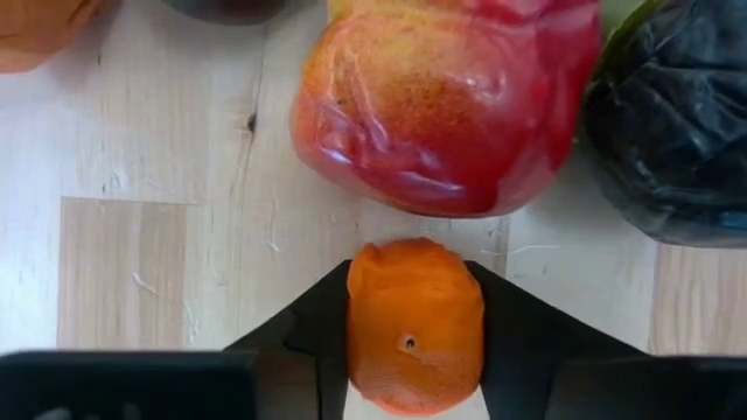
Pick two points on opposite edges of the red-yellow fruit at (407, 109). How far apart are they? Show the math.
Physical span ≈ 5.0 cm
Endpoints: (293, 109), (578, 109)
Span in pixels = 578 − 293 = 285 px
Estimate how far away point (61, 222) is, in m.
0.114
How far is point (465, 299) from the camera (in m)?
0.081
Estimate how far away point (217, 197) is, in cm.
11.2
